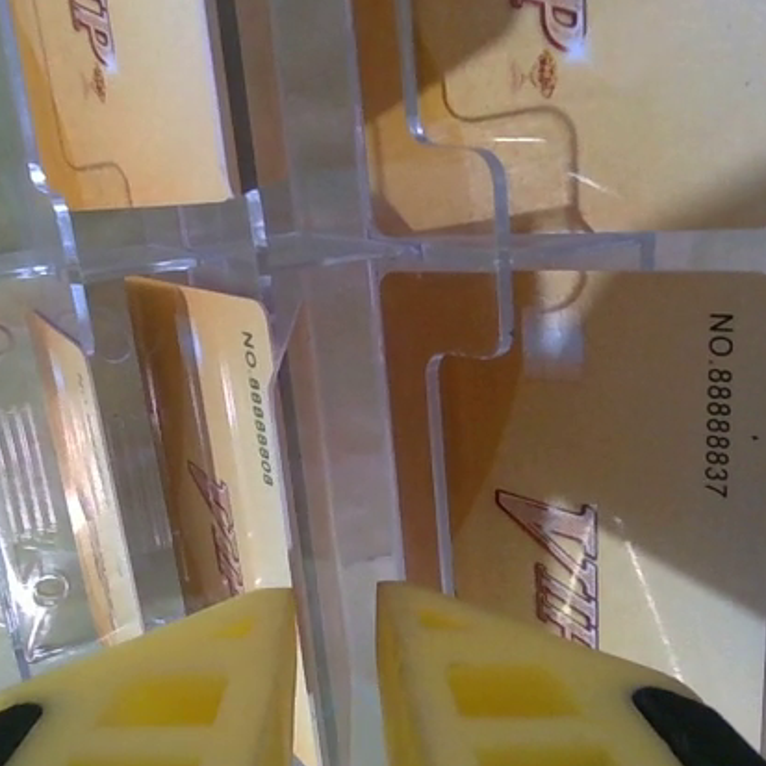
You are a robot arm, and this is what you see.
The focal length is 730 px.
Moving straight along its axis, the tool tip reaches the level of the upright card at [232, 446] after 3.3 cm.
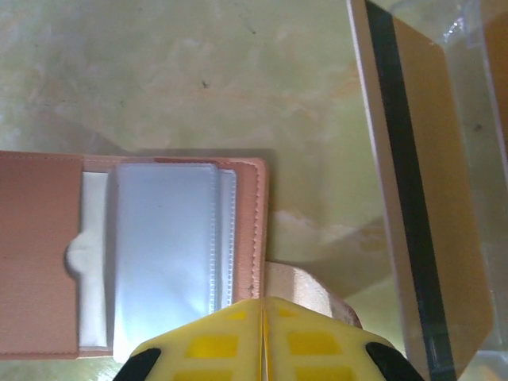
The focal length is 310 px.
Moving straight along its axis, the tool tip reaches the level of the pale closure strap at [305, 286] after 2.4 cm.
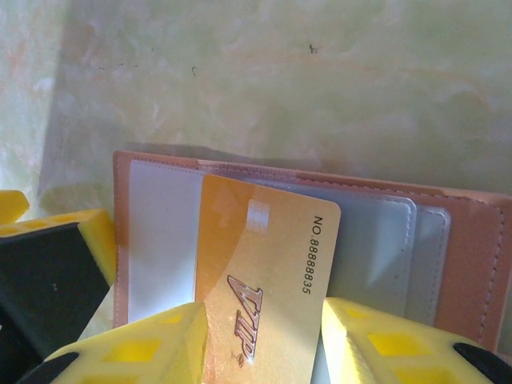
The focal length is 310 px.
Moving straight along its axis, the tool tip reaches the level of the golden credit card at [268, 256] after 2.7 cm.
